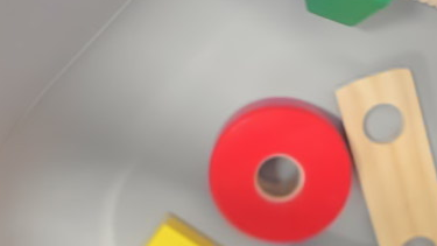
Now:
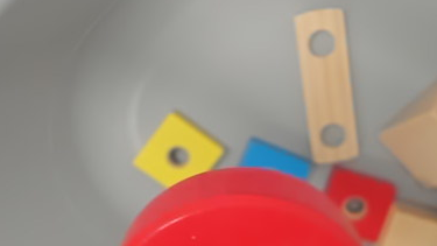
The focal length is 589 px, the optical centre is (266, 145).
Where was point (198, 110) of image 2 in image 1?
[206, 217]
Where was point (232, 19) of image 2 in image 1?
[255, 82]
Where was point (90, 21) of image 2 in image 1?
[27, 100]
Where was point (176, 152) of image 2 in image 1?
out of view
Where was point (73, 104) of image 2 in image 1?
[14, 220]
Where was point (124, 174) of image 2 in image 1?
out of view
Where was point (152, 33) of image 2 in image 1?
[131, 108]
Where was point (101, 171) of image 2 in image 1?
out of view
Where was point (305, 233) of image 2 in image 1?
moved
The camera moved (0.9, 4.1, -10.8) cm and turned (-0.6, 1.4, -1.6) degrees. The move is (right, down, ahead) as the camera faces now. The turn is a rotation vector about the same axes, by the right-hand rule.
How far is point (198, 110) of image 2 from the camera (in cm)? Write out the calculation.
Match in image 1: (206, 217)
Lens distortion: small
Without the rotation = (206, 217) rotated by (0.6, -1.4, 1.6) degrees = (190, 209)
Disparity in y = 209 - 110 = 99 px
Pixels from centre = 209 - 145 = 64 px
Depth = (focal length × move down - pixels from centre × move ahead) / disparity = (589 × 4.1 - 64 × (-10.8)) / 99 = (2414.9 - (-691.2)) / 99 = 3106.1 / 99 = 31.4 cm
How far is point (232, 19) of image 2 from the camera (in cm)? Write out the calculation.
Match in image 1: (255, 82)
Lens distortion: small
Without the rotation = (255, 82) rotated by (0.6, -1.4, 1.6) degrees = (242, 75)
Disparity in y = 75 - 19 = 56 px
Pixels from centre = 75 - 145 = -70 px
Depth = (focal length × move down - pixels from centre × move ahead) / disparity = (589 × 4.1 - (-70) × (-10.8)) / 56 = (2414.9 - 756) / 56 = 1658.9 / 56 = 29.6 cm
